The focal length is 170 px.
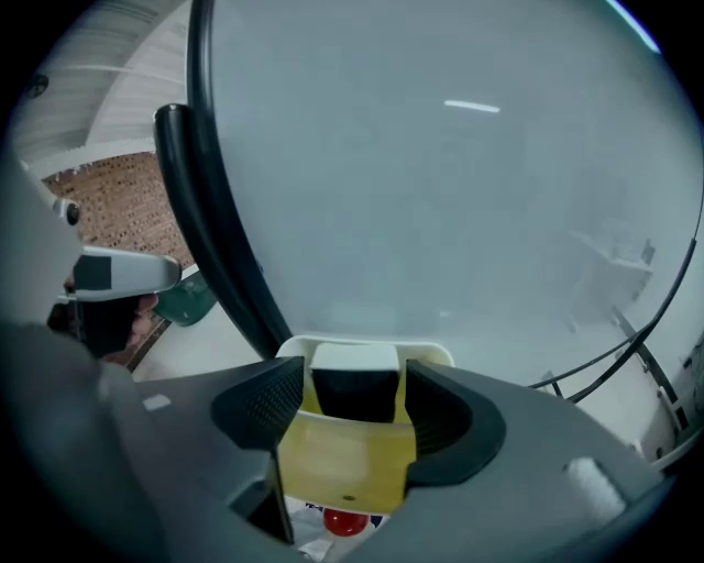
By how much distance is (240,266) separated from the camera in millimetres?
83

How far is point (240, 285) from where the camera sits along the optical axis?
88mm

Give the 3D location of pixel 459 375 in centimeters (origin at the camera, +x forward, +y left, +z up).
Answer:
(5.8, -4.6, -4.2)

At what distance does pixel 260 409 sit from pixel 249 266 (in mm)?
70

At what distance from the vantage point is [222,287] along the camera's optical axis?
83mm

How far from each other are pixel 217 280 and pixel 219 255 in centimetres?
1.5

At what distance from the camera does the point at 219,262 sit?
3.04 inches

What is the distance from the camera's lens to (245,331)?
0.101m

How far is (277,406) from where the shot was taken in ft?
0.202

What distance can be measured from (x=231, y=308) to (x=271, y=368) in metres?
0.052

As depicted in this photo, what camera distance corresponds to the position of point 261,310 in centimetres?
9.8

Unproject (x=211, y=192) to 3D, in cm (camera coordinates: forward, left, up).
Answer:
(6.2, 7.0, 4.2)

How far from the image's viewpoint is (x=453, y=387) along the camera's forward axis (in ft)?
0.165

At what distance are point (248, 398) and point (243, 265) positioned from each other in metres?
0.067

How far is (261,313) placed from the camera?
0.100m

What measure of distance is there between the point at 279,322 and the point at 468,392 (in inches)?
4.24

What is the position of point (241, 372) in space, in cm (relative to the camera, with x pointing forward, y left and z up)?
(5.6, 4.6, -3.9)

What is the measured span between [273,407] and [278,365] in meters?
0.020
